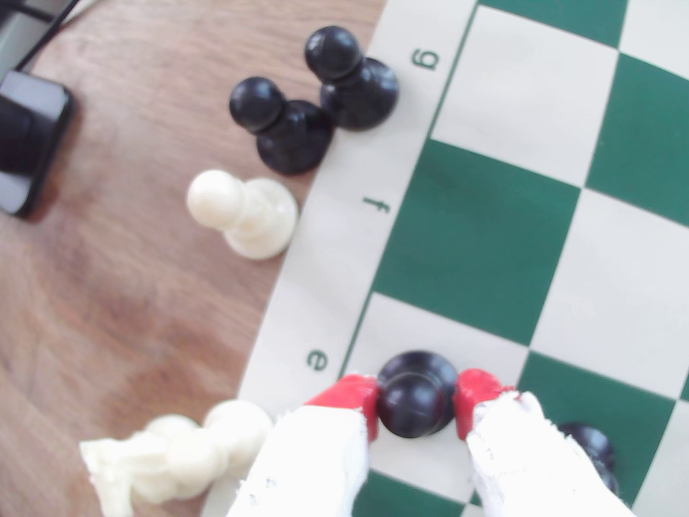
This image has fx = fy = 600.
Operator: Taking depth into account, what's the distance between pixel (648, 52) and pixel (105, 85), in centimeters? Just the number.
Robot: 15.4
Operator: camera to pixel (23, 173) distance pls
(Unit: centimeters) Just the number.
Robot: 15.8
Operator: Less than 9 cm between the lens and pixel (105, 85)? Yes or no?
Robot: no
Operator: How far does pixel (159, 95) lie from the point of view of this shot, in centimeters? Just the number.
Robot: 15.3
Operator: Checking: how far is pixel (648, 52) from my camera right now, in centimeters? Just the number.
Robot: 12.0
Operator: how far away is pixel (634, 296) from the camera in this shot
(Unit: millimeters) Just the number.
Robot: 115
